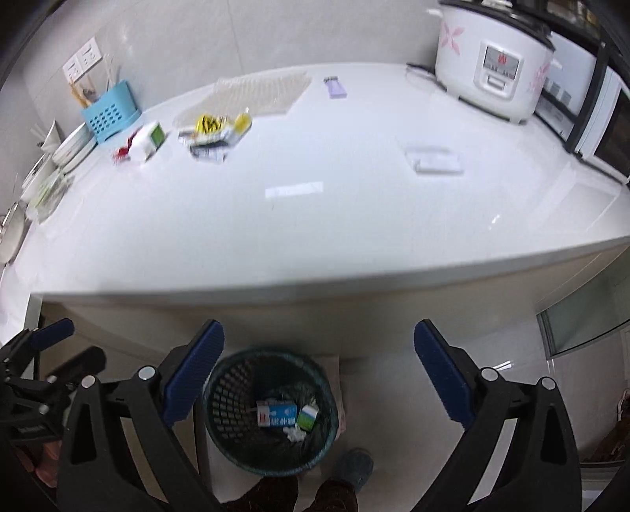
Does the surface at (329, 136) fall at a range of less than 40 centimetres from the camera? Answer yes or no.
yes
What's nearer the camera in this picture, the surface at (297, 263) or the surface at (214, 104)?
the surface at (297, 263)
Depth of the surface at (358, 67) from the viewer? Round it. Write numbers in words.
forty-three centimetres
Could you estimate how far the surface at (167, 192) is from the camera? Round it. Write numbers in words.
twenty-four centimetres
